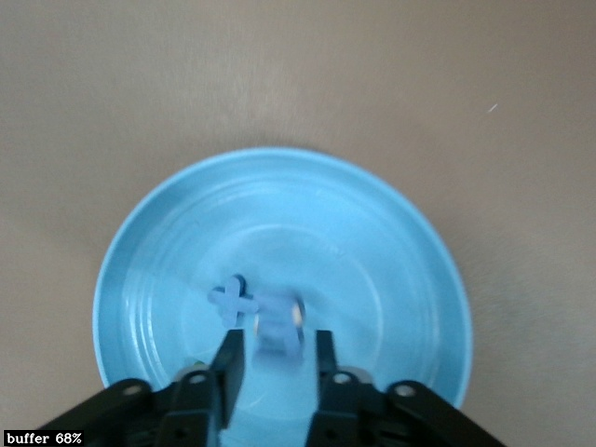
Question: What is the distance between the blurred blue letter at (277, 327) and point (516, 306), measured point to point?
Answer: It comes to 135 mm.

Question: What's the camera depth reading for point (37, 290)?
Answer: 227 mm.

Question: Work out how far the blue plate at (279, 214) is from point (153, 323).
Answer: 99 mm

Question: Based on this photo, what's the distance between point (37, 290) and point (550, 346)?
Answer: Somewhere around 310 mm.

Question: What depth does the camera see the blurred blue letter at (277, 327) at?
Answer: The depth is 206 mm.

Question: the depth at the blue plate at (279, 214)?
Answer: 198 mm.

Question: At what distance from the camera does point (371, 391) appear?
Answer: It's about 119 mm away.

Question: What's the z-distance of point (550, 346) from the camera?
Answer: It's about 201 mm away.

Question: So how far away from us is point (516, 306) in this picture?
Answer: Estimated at 200 mm.

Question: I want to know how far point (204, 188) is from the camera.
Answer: About 191 mm from the camera.

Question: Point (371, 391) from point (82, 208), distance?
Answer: Just about 196 mm.

